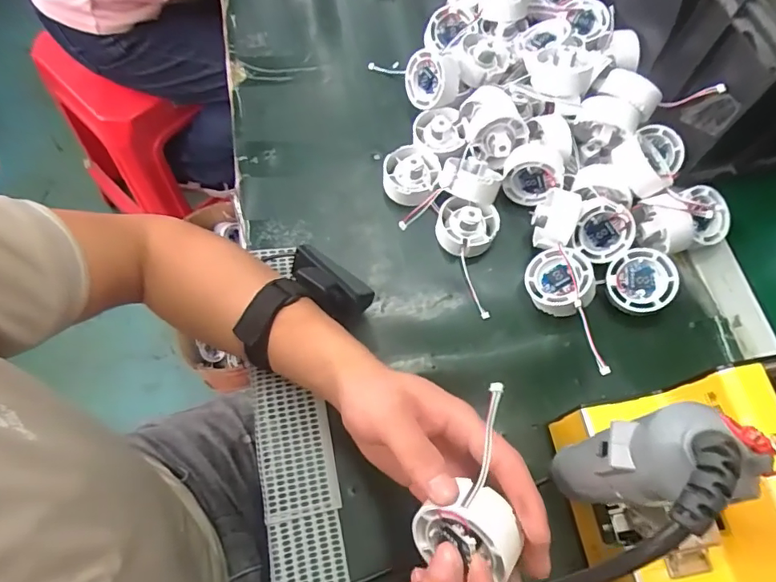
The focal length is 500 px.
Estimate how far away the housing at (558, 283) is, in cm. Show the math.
Endpoints: (524, 282), (596, 282)
Real size ≈ 6.1 cm
Size in pixels = 596 - 524 = 72 px
Distance from the camera = focal length × real size / size in pixels = 500 × 6.1 / 72 = 42.4 cm
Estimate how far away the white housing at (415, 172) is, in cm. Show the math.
Endpoints: (411, 144), (411, 207)
Real size ≈ 6.0 cm
Size in pixels = 207 - 144 = 63 px
Distance from the camera = focal length × real size / size in pixels = 500 × 6.0 / 63 = 47.6 cm
